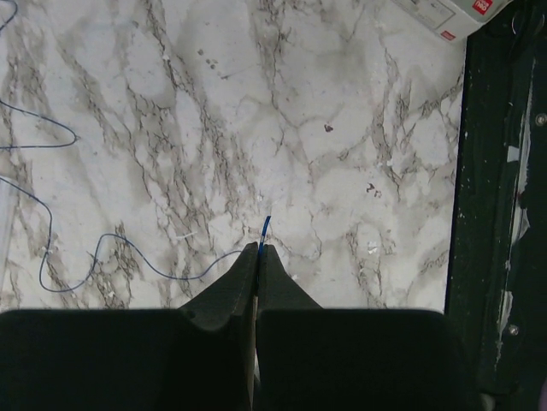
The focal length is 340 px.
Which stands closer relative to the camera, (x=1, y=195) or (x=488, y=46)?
(x=488, y=46)

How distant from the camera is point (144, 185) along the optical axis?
1.236ft

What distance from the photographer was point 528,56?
33.6 centimetres

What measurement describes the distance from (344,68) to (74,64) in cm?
28.6

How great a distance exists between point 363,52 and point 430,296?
11.14 inches

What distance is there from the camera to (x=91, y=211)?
38.5cm

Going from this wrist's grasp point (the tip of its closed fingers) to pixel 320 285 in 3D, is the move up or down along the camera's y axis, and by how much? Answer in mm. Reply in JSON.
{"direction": "down", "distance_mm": 70}

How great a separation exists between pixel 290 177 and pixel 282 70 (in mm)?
112

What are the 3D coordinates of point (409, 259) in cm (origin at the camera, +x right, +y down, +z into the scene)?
(15.3, 5.7, 38.3)

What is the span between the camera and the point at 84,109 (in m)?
0.36

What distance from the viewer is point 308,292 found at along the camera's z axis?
1.295ft

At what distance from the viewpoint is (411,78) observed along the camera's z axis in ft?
1.14

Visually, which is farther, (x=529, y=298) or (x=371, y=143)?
(x=529, y=298)

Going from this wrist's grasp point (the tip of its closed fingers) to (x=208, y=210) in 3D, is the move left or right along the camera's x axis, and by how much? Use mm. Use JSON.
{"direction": "left", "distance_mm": 70}

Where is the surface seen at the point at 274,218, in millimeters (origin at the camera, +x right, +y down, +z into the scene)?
(-2, 10, 379)

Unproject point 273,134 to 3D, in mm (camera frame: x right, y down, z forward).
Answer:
(-4, -81, 362)

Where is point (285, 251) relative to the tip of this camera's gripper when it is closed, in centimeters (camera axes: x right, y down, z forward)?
(1.8, 2.9, 23.7)

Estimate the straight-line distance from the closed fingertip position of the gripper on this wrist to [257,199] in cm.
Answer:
22.9

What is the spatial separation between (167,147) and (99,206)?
10.7 cm

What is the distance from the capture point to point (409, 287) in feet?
1.28

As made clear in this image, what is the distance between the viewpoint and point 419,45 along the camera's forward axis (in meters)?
0.34

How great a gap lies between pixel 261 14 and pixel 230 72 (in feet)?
0.21

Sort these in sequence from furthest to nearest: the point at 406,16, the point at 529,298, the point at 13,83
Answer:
the point at 529,298, the point at 13,83, the point at 406,16

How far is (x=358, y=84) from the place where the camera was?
35.0cm

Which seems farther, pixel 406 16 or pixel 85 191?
pixel 85 191

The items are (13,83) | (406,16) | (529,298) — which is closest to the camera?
(406,16)

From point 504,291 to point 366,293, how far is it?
0.16 m
